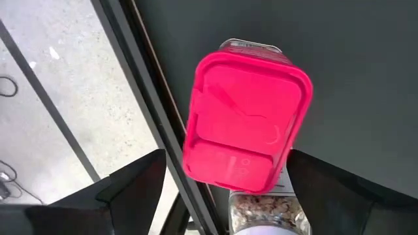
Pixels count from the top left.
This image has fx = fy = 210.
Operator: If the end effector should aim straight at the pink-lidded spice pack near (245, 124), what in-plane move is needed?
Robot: The move is 0.4 cm right and 2.5 cm up.
